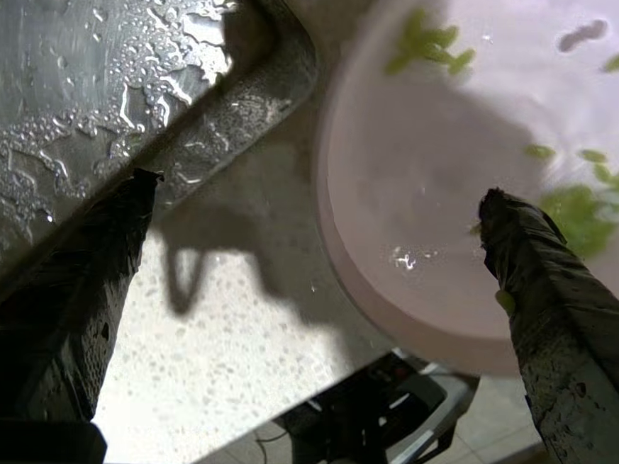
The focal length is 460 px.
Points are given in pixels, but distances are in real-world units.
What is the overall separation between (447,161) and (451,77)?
26 mm

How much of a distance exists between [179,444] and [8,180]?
0.882ft

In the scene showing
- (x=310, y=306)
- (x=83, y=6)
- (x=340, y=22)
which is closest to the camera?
(x=340, y=22)

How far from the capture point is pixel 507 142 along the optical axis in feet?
0.485

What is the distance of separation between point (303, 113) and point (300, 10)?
30 millimetres

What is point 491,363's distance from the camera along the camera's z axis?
5.72 inches

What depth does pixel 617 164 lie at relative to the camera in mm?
152

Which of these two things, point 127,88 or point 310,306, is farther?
point 127,88

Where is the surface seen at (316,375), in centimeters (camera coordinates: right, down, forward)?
(0.3, 6.0, 19.5)

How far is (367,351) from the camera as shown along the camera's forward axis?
19.1 centimetres

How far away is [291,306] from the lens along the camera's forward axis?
179 millimetres

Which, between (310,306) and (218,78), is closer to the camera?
(310,306)

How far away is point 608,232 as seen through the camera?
0.504 feet

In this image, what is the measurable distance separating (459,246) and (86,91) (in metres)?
0.292

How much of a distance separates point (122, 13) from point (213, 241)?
0.750 feet

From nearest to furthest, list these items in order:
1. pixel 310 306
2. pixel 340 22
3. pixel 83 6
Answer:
pixel 340 22
pixel 310 306
pixel 83 6

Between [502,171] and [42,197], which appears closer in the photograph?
[502,171]

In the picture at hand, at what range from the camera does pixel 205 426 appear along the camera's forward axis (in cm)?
20.3

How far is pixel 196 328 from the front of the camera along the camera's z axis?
0.180 m

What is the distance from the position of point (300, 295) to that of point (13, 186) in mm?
298

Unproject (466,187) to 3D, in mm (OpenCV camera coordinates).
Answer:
(50, -14, 155)

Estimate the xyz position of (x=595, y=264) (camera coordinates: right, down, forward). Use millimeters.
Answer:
(90, 10, 155)

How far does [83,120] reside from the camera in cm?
33.4
